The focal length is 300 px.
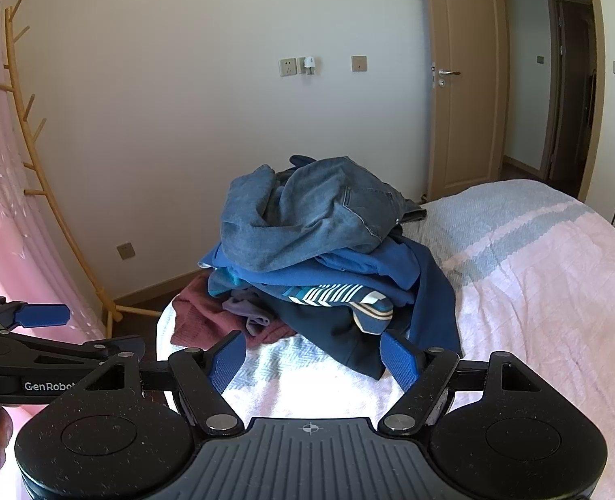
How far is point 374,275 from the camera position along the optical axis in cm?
51.0

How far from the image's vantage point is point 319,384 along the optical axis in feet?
1.579

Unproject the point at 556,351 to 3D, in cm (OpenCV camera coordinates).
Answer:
(52.6, 20.7, 44.4)

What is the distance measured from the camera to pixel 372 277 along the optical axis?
1.653 ft

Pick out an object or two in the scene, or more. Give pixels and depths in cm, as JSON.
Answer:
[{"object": "bed", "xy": [533, 290], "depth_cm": 58.1}]

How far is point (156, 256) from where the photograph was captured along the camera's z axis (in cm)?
148.7

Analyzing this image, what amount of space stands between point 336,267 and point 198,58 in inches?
48.32

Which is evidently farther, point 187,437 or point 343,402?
point 343,402

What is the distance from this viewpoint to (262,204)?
488 millimetres

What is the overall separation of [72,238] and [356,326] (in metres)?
1.210

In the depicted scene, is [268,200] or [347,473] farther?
[268,200]

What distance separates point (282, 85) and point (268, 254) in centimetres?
117.9

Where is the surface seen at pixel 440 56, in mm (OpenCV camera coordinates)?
(765, -1148, 1374)

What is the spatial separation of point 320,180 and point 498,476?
1.846ft

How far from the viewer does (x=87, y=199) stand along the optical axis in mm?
1189

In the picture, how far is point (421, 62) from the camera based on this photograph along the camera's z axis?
1.465 metres

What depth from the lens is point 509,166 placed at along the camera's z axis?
103.06 inches

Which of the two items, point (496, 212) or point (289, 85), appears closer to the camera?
point (496, 212)
